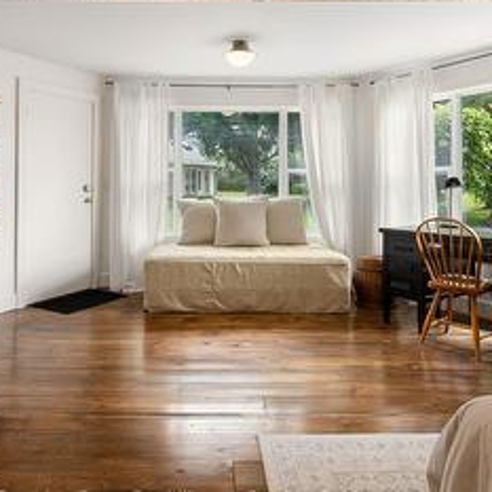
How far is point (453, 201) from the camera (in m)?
4.169
